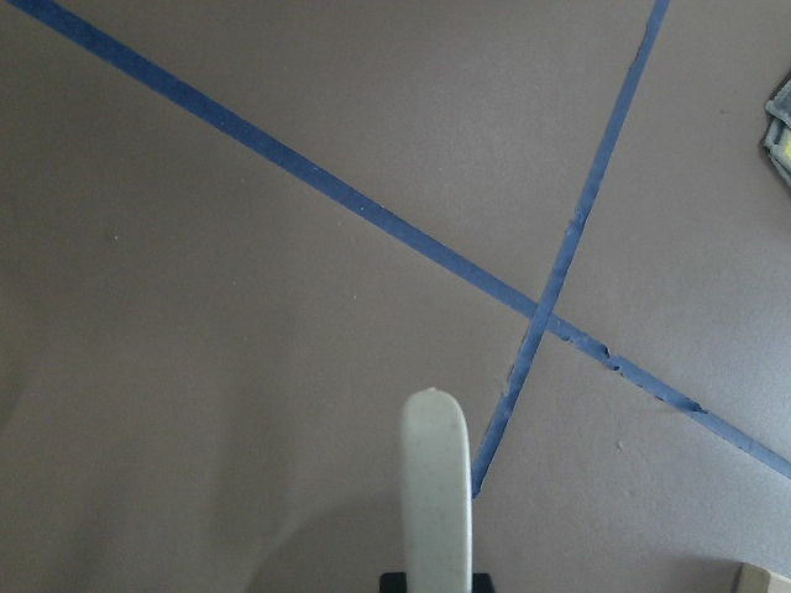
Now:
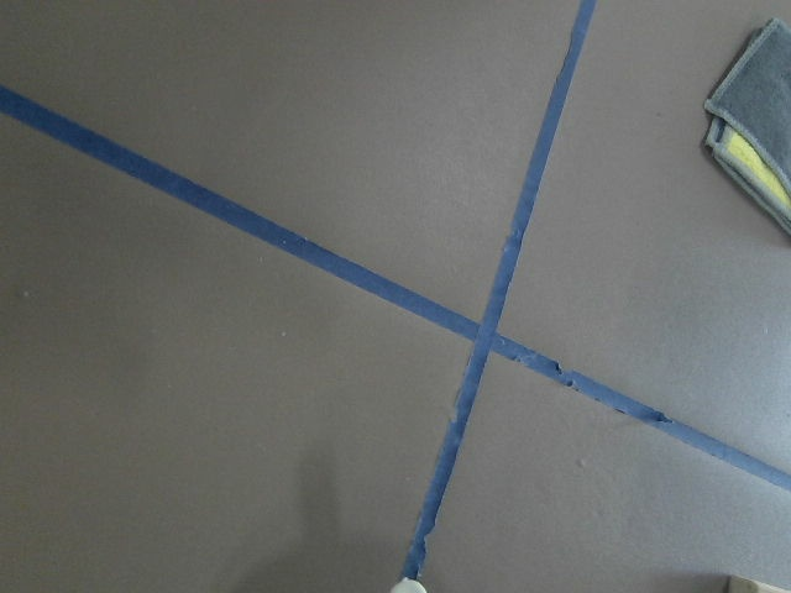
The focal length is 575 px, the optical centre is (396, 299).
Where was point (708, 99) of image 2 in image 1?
[770, 100]
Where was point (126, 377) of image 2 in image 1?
[209, 326]
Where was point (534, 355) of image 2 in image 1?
[586, 337]
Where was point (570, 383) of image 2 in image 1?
[616, 367]
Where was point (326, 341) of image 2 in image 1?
[394, 308]
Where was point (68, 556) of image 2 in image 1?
[147, 491]
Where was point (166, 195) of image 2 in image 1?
[255, 152]
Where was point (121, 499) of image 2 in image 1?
[198, 442]
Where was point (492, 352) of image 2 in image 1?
[547, 332]
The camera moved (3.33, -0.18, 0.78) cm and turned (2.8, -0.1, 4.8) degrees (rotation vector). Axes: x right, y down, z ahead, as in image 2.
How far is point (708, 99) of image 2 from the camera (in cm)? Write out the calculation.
Same point in image 1: (770, 100)
Lens distortion: small
With the camera's turn undone = (770, 100) rotated by (-2.8, 0.1, -4.8) degrees = (749, 101)
Disparity in x = 749 − 708 = 41 px
Pixels from centre = 749 − 396 = 353 px
Depth = (focal length × move right − pixels from centre × move ahead) / disparity = (575 × 3.33 − 353 × 0.78) / 41 = (1914.75 − 275.34) / 41 = 1639.41 / 41 = 40.0 cm
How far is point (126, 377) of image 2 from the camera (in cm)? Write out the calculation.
Same point in image 1: (209, 326)
Lens distortion: small
With the camera's turn undone = (209, 326) rotated by (-2.8, 0.1, -4.8) degrees = (213, 370)
Disparity in x = 213 − 126 = 87 px
Pixels from centre = 213 − 396 = -183 px
Depth = (focal length × move right − pixels from centre × move ahead) / disparity = (575 × 3.33 − (-183) × 0.78) / 87 = (1914.75 − (-142.74)) / 87 = 2057.49 / 87 = 23.6 cm
